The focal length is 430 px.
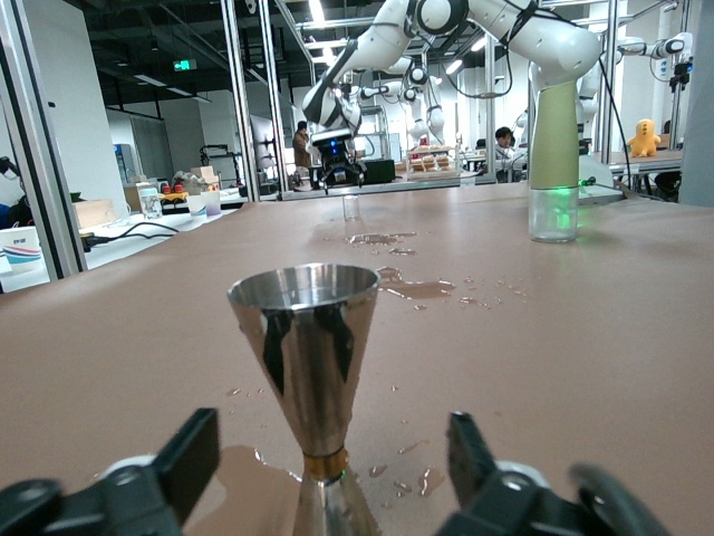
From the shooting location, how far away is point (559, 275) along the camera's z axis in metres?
0.512

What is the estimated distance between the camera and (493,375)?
300 millimetres

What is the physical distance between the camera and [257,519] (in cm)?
19.5

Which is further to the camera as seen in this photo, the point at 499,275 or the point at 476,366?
the point at 499,275

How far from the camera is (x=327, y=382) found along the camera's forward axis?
4.97 inches

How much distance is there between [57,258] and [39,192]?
3.84 inches

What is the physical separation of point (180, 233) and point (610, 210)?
1.052 meters

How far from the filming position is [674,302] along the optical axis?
40.0 centimetres

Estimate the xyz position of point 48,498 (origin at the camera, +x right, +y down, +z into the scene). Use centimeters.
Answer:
(-7.1, 5.1, 9.7)

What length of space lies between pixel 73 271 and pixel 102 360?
0.353 metres

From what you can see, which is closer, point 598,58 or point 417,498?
point 417,498

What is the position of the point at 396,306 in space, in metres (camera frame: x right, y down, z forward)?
(0.038, 0.036, 0.456)

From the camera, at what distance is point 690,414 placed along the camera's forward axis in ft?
0.786

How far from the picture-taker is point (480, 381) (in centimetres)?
29.5

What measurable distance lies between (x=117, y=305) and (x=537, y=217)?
0.623 metres

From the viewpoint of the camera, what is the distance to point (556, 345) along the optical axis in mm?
335

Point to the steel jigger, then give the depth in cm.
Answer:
(305, 336), 11.7 cm

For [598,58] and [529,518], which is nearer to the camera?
[529,518]
